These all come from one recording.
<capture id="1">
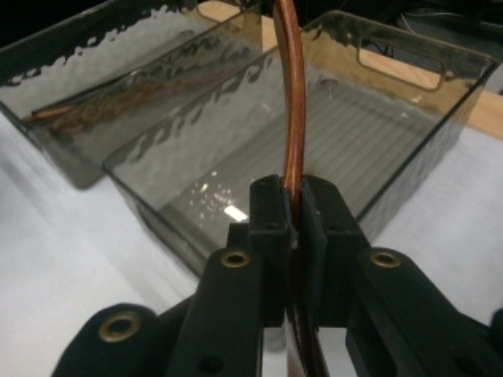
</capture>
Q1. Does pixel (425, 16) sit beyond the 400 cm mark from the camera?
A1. no

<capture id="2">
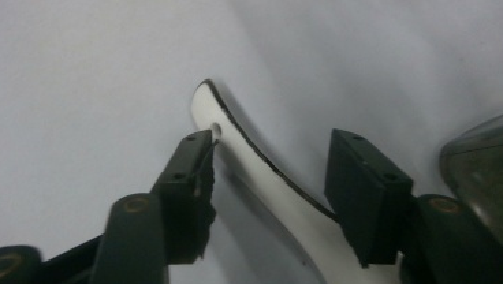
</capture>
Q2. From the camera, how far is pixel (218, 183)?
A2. Estimated at 11.4 cm.

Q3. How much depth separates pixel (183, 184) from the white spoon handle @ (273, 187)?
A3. About 3.7 cm further away.

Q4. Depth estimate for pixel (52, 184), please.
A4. Roughly 11.7 cm.

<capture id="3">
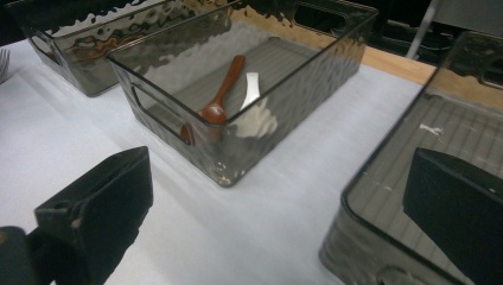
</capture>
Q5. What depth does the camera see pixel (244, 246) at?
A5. 18.8 cm or so.

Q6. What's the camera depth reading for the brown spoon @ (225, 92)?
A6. Close to 29.6 cm.

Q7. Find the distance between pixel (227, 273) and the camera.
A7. It's roughly 17.6 cm from the lens.

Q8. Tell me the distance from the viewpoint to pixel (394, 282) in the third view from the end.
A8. Roughly 6.2 cm.

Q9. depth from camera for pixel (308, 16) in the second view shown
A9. Around 12.4 cm.

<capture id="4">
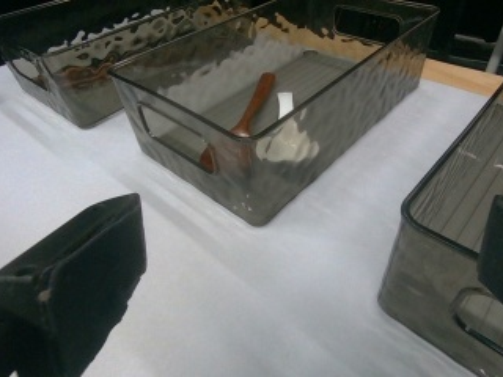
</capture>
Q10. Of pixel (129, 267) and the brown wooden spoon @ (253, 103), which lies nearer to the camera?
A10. It's pixel (129, 267).

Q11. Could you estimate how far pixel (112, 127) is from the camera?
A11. Its depth is about 34.6 cm.

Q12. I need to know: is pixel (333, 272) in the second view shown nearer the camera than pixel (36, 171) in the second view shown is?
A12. yes

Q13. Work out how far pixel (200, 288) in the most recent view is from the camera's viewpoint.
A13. The camera is 20.8 cm from pixel (200, 288) in the most recent view.

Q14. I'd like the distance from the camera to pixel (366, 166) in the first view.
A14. Around 29.9 cm.

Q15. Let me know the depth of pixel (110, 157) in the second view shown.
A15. 11.7 cm, roughly.

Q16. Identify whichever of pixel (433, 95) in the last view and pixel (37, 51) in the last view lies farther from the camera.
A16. Pixel (37, 51) in the last view is further.

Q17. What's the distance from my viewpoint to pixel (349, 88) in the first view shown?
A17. It's roughly 36.5 cm from the lens.

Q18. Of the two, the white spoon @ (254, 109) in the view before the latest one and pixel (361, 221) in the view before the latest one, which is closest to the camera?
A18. The closer one is pixel (361, 221) in the view before the latest one.

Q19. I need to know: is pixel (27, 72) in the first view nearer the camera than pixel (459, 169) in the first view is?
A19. no

